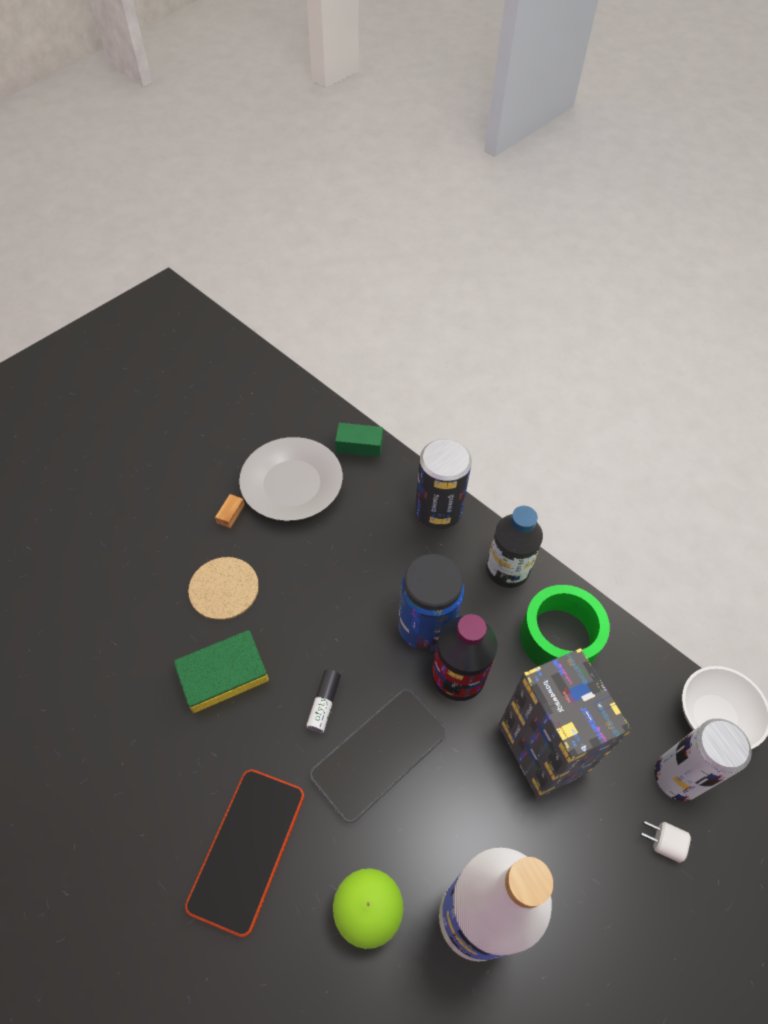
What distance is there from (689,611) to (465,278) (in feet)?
4.325

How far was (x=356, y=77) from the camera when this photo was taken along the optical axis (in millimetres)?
3174

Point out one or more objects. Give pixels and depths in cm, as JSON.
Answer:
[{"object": "coaster", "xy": [223, 588], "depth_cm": 94.2}]

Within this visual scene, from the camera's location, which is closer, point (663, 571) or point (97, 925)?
point (97, 925)

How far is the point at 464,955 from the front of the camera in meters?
0.705

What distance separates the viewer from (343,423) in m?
1.067

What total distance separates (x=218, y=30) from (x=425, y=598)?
3.579m

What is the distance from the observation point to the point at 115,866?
2.511 ft

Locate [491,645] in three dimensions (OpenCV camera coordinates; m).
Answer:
(0.117, 0.146, 0.794)

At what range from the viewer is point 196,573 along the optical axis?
3.127 feet

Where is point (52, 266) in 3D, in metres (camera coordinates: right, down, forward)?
(-1.117, -0.827, 2.453)

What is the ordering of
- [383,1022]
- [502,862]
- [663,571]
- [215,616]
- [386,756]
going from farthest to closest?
[663,571] > [215,616] > [386,756] > [383,1022] > [502,862]

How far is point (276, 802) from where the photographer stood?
0.795m

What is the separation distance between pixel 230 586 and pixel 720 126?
3.105 m

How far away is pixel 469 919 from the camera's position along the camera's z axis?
574 mm

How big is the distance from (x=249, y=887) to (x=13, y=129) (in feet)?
10.421

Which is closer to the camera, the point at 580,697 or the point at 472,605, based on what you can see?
the point at 580,697

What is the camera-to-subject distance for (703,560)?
1870mm
